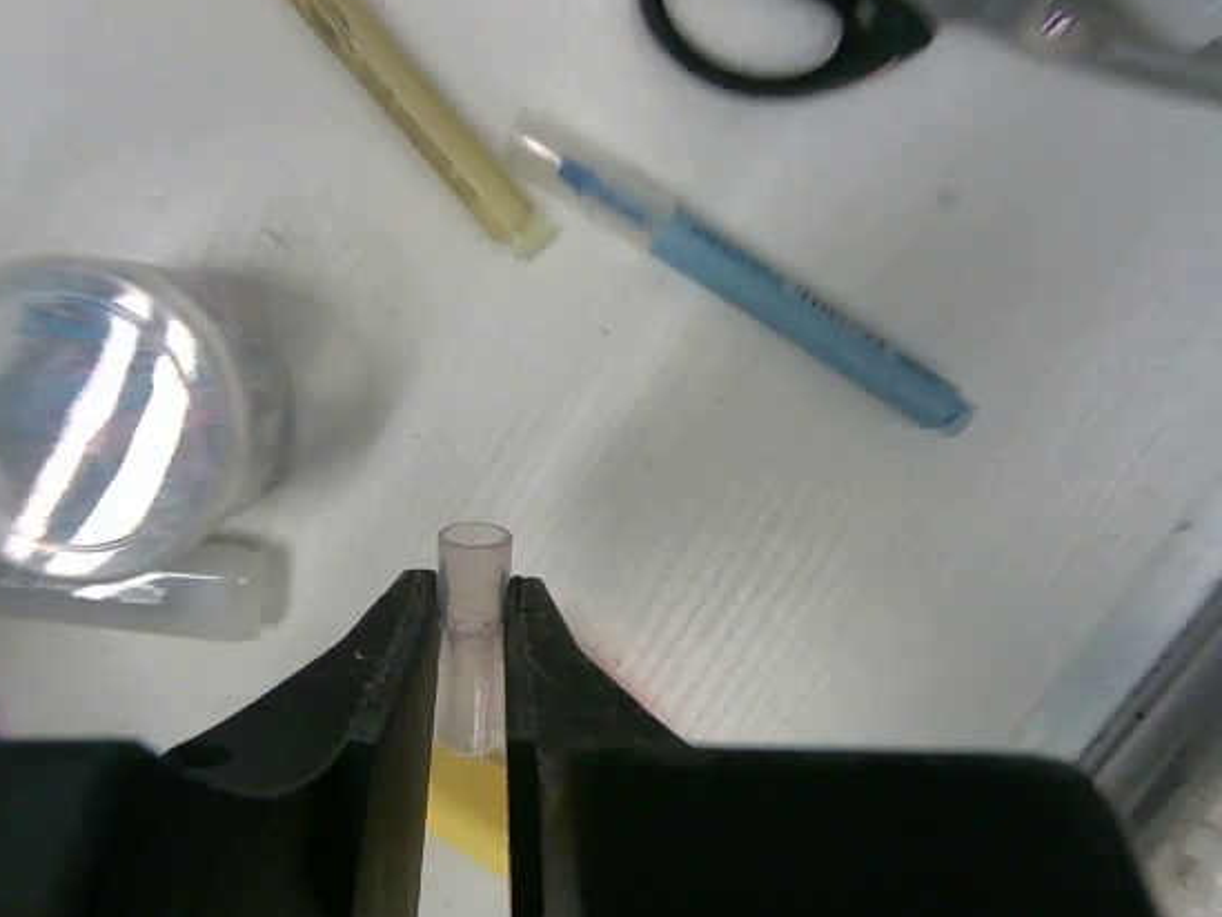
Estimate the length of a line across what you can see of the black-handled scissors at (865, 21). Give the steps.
Real span: about 9.7 cm
Edge pixels: (646, 21), (1131, 23)
Span in the image = sqrt((1131 - 646)^2 + (23 - 21)^2) = 485 px
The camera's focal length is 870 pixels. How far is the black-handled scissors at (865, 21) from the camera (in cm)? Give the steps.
Depth = focal length * real span / span in the image = 870 * 9.7 / 485 = 17.4 cm
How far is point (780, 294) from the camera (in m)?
0.179
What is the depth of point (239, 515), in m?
0.201
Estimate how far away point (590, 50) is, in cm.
17.7
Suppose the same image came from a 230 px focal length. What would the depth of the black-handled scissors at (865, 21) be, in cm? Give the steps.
Depth = focal length * real span / span in the image = 230 * 9.7 / 485 = 4.6 cm
